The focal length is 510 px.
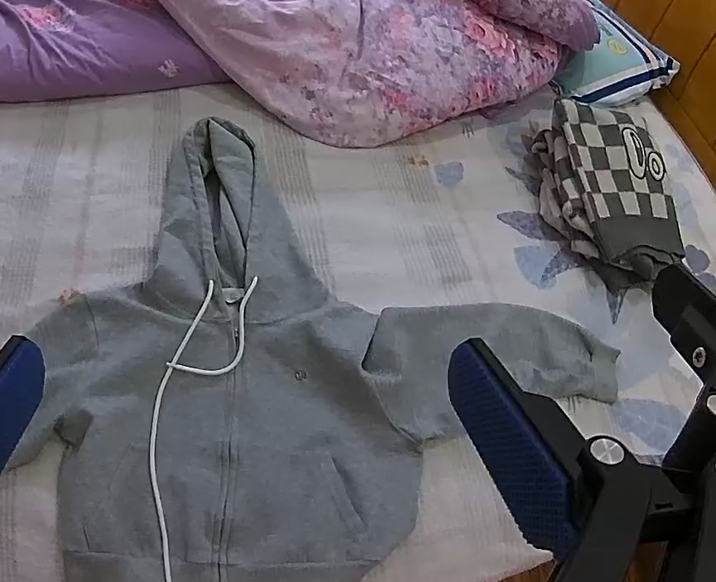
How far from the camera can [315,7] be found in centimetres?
72.3

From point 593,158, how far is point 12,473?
895 millimetres

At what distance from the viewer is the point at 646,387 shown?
0.664m

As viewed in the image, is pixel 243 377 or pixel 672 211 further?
pixel 672 211

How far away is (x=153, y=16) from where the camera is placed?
2.348 feet

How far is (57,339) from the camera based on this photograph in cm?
50.3

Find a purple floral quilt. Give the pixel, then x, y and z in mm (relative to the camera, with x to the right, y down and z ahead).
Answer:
(247,15), at (-158, -423, 688)

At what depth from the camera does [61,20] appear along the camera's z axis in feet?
2.200

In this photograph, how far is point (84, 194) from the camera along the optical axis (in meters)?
0.606

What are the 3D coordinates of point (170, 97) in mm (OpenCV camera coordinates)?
(-291, -307, 726)

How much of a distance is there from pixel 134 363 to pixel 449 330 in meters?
0.368

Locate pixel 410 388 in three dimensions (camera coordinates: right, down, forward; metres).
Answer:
(0.062, 0.110, 0.568)

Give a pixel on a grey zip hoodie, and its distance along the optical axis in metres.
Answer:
(247, 412), 0.527 metres

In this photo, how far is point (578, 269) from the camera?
739mm

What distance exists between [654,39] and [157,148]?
111.1cm

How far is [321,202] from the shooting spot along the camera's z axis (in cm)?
69.3

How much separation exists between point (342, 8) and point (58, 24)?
49.0cm

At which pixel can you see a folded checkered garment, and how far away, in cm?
(611, 189), 73.1 cm

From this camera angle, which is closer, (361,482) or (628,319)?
(361,482)

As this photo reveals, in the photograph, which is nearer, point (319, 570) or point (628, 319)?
point (319, 570)
